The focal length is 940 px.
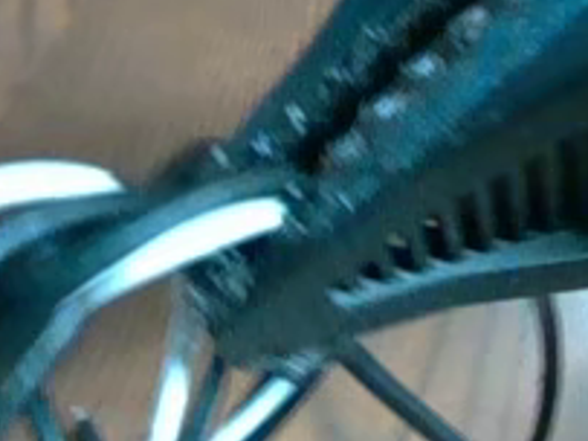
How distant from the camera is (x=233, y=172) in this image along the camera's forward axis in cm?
11.3

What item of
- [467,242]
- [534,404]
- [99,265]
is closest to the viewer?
[99,265]

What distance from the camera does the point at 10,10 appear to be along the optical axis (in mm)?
511

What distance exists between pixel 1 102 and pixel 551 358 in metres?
0.292

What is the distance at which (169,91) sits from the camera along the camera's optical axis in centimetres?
49.8

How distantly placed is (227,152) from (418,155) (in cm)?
2.4

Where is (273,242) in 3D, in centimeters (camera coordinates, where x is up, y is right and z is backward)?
(-0.3, -0.3, -11.4)

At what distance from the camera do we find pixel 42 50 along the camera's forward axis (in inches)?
19.52

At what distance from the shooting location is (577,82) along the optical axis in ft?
0.331

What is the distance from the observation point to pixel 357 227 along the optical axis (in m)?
0.110

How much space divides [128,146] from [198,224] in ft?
1.201

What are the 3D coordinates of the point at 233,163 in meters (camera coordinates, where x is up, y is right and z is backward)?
(0.007, -0.008, -0.115)

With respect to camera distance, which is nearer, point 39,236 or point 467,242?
point 39,236

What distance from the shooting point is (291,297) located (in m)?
0.114

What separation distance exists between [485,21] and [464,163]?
16 millimetres

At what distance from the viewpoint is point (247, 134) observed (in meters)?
0.118

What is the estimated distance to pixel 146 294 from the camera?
0.407 m

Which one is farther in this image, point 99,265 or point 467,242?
point 467,242

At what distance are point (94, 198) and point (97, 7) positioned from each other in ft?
1.462

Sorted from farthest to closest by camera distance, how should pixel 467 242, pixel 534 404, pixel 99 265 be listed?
1. pixel 534 404
2. pixel 467 242
3. pixel 99 265

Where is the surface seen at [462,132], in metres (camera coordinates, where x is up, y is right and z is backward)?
(0.010, 0.018, -0.105)
